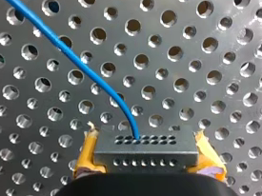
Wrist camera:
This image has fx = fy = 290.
> At what distance from the camera does the connector at 146,147 appear in m? Digits only.
0.113
> is the surface at 193,151 more distant from the lens than the surface at 48,169
No.
> Work out how far the perforated table at 245,75 is from the camera's viewpoint. Answer in m. Digits only.
0.172
